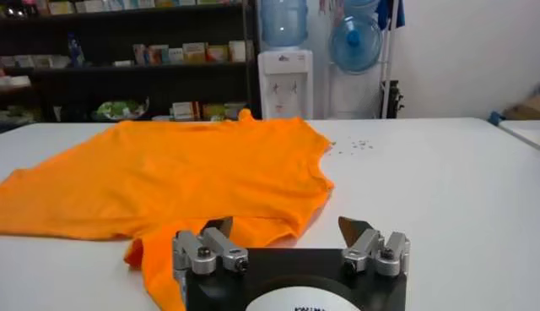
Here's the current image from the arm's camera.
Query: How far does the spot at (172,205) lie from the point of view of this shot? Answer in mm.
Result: 376 millimetres
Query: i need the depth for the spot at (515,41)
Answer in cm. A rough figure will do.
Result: 165 centimetres
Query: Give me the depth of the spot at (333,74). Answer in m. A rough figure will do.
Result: 1.80 metres
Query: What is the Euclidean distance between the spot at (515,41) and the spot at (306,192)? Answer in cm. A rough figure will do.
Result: 203 centimetres
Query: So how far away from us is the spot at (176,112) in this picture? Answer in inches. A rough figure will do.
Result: 76 inches
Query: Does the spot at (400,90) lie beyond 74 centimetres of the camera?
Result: yes
